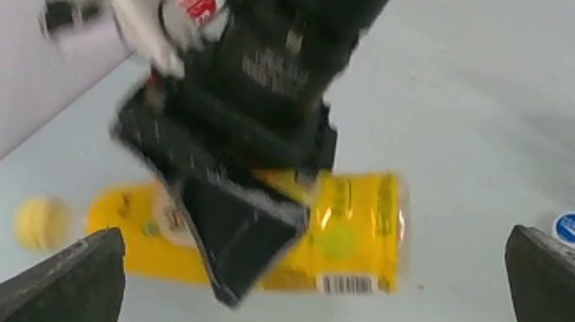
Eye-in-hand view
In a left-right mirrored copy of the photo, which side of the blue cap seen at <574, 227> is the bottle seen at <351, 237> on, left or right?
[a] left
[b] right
b
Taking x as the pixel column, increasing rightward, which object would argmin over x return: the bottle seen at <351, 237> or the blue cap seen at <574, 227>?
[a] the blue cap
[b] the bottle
b
